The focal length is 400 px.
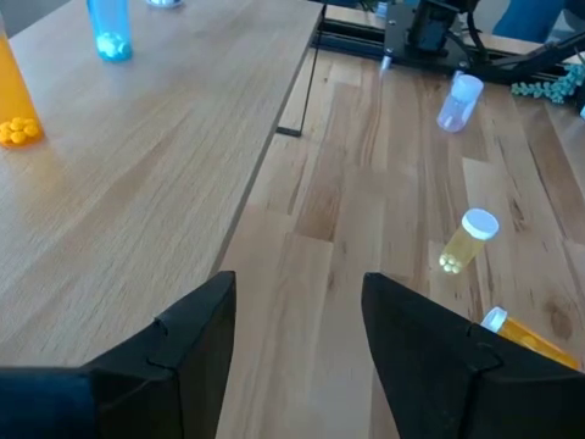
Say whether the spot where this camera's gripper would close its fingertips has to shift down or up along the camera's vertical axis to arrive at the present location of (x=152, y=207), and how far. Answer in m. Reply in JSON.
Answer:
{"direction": "up", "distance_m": 0.025}

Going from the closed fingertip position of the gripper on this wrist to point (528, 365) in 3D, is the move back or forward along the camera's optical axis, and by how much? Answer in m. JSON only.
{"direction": "back", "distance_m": 0.048}

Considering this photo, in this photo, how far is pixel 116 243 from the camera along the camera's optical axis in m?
0.16

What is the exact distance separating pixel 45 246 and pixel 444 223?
1.160 ft

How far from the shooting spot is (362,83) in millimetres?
568

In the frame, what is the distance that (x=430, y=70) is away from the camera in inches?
23.85

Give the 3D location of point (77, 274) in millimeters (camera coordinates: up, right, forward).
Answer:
(-22, -86, 152)

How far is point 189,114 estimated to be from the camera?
0.750 ft

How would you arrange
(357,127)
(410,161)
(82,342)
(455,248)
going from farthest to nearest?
(357,127) > (410,161) > (455,248) > (82,342)

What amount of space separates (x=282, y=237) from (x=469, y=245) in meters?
0.16

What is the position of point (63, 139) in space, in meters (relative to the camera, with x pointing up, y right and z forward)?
(0.042, -0.121, 0.202)

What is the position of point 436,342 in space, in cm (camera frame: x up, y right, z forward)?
(-2.1, 2.5, 7.0)

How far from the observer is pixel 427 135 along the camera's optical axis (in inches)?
19.70

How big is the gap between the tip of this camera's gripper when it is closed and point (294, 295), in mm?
222

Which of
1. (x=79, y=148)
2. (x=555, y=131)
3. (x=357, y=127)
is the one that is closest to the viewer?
(x=79, y=148)

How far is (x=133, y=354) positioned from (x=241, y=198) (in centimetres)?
13.4

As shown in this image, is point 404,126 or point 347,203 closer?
point 347,203

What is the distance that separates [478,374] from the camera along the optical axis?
0.06 metres

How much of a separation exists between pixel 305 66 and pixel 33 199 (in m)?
0.48

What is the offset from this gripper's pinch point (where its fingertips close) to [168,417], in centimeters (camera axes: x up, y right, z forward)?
(-0.7, -2.1, -5.6)

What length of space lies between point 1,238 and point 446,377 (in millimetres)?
174

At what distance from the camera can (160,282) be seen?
0.510 ft

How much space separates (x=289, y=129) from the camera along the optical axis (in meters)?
0.47

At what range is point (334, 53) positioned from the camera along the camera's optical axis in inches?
24.49

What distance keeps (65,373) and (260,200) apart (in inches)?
14.19

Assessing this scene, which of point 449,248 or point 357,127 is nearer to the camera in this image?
point 449,248

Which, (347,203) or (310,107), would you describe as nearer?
(347,203)
